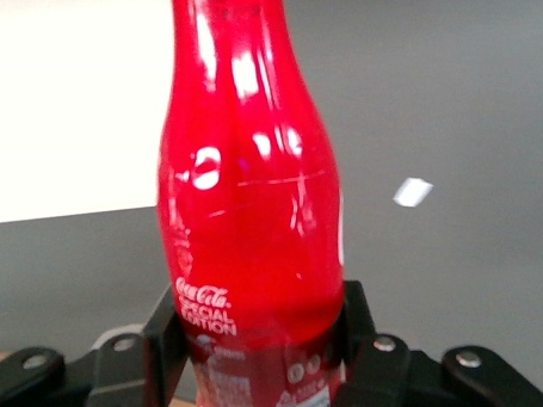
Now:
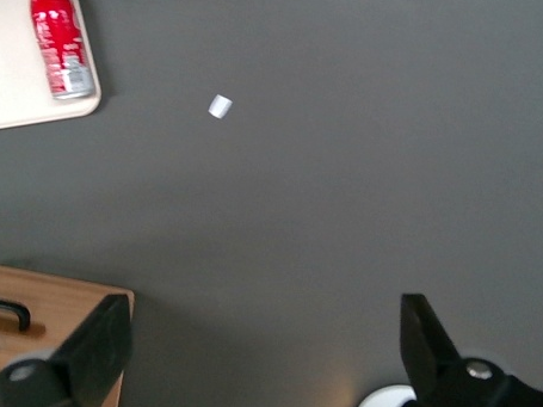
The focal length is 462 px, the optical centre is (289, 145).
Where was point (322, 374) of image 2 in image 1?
out of view
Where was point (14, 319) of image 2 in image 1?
out of view
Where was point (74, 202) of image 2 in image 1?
hidden
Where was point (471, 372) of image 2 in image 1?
on the gripper
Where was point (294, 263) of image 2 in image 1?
out of view
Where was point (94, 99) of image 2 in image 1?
hidden
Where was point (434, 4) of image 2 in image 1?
out of view
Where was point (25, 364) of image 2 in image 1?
on the gripper
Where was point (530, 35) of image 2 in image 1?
out of view
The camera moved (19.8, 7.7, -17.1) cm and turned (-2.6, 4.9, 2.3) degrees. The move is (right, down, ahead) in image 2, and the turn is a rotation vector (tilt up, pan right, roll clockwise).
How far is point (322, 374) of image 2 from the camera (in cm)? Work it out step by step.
Same point in image 1: out of view, so can't triangulate
Depth by eye ≈ 73.5 cm
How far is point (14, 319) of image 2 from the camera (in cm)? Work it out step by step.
Same point in image 1: out of view, so can't triangulate
Depth by eye ≈ 56.8 cm
